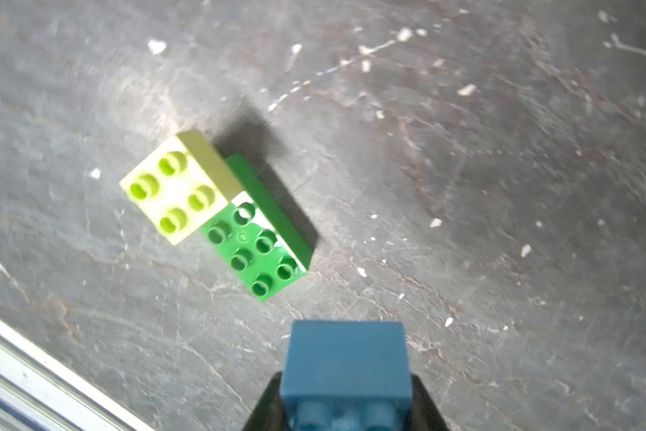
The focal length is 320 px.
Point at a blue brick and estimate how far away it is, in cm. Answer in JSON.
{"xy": [347, 376], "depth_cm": 8.0}
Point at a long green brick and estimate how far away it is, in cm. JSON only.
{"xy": [253, 235], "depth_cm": 15.3}
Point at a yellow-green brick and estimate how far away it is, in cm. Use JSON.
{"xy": [181, 186], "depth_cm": 12.6}
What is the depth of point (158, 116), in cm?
15.6
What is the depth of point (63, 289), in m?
0.190
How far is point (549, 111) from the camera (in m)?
0.148
